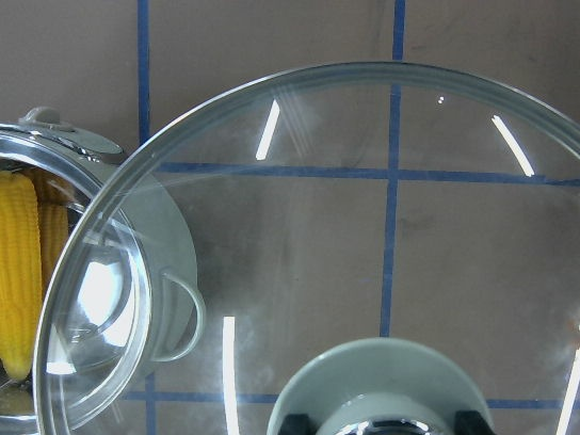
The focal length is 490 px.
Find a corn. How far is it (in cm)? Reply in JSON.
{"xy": [19, 239], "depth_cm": 40.3}
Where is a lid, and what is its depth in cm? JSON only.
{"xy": [422, 205], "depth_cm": 49.4}
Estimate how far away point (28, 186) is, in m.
0.405
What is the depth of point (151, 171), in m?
0.174
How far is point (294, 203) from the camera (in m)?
0.489
